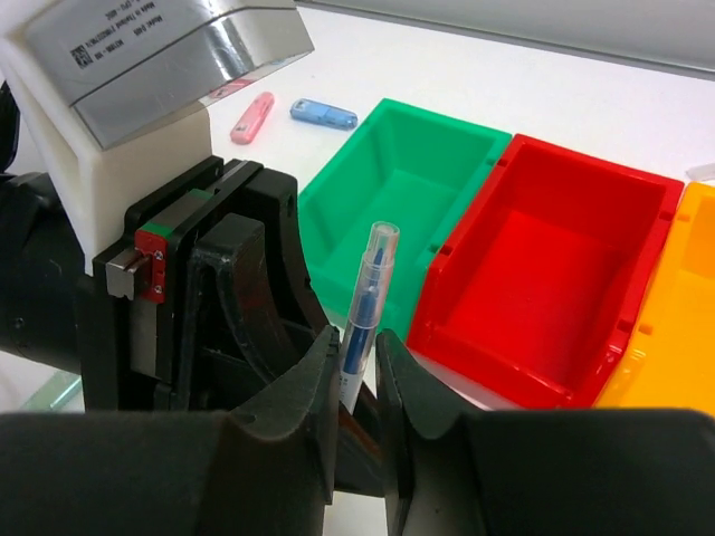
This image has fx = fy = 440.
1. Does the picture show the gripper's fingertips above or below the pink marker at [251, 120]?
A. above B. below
B
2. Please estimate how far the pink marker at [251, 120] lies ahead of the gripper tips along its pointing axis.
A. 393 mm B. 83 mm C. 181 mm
A
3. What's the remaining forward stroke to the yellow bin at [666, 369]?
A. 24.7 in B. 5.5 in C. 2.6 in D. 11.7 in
C
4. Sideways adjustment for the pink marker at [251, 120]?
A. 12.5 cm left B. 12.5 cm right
A
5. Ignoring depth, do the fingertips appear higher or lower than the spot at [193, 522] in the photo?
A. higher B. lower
A
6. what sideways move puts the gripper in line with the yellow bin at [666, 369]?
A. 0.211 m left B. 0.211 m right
B
